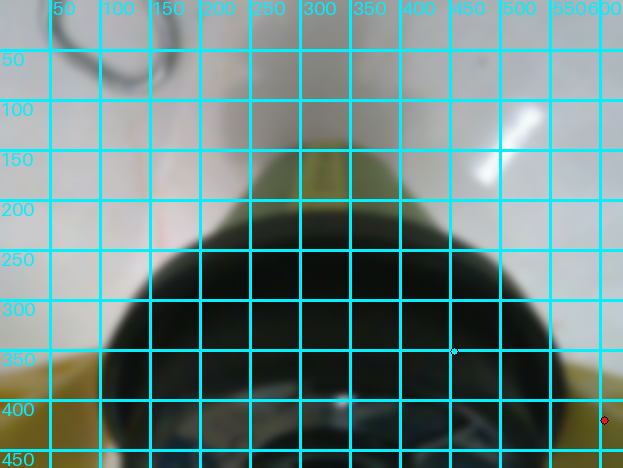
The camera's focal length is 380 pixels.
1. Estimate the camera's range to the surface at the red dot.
6.4cm.
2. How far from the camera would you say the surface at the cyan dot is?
5.5cm.
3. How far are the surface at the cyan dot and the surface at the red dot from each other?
3.4cm.
